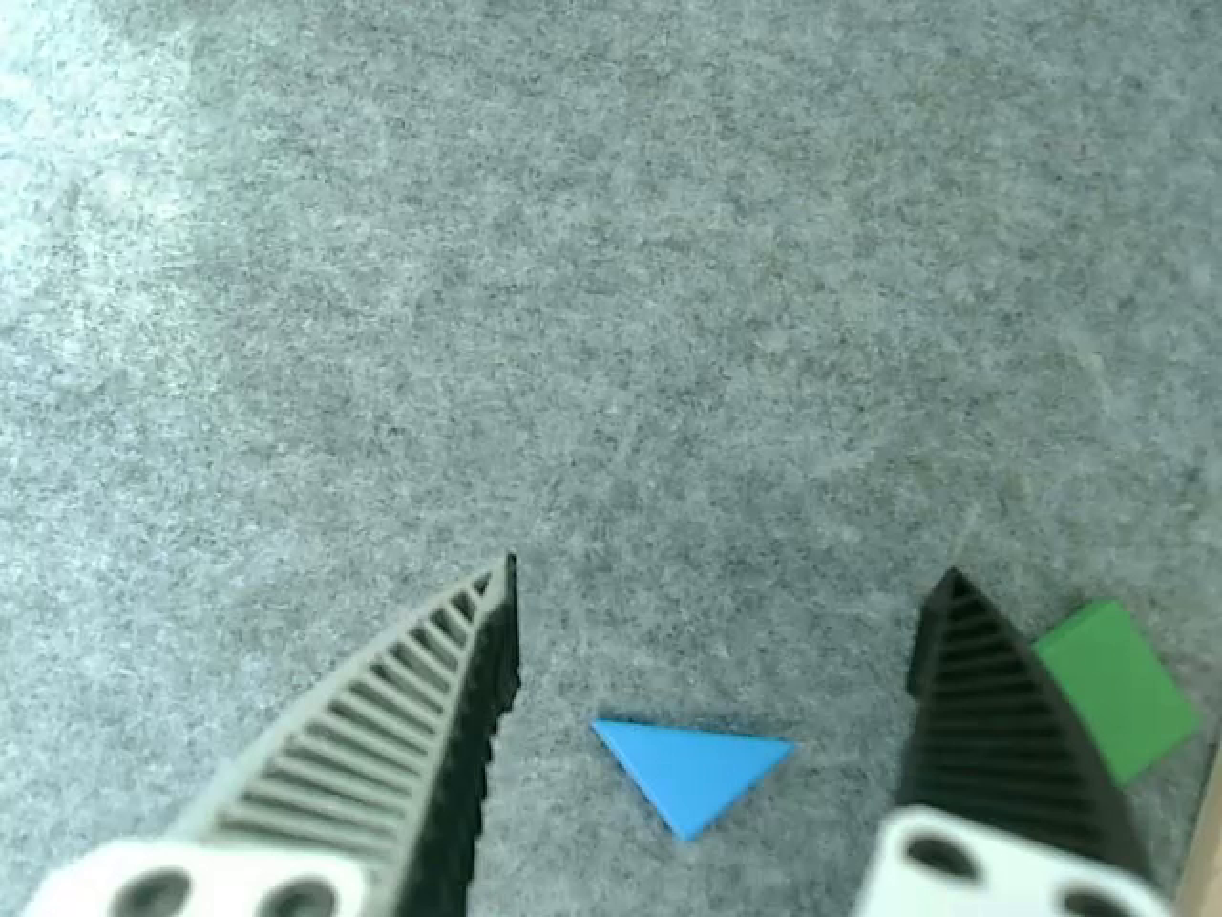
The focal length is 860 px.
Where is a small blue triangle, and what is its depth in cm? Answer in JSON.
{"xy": [688, 770], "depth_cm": 17.7}
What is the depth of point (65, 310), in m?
0.185
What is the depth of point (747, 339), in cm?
19.3
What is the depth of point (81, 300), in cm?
18.5
